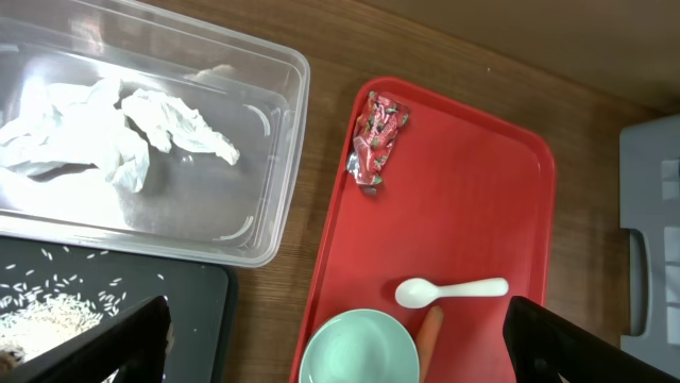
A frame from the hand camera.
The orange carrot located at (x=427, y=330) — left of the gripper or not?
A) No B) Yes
A
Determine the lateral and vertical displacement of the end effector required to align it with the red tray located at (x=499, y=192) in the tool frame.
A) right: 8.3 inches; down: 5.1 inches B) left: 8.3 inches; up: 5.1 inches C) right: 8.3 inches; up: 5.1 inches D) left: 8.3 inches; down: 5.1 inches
A
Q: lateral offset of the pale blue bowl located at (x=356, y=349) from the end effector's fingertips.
Right: 0.7 inches.
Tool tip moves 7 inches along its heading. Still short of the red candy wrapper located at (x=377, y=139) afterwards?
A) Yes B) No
A
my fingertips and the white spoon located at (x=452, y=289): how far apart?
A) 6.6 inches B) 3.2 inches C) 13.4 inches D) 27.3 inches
C
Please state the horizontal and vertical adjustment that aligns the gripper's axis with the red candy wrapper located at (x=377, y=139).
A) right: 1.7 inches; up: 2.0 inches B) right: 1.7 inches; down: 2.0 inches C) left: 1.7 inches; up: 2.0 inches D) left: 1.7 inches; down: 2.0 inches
B
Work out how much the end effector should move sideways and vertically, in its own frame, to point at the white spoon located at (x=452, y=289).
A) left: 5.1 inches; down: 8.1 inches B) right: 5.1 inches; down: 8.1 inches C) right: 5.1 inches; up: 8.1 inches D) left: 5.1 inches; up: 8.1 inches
B
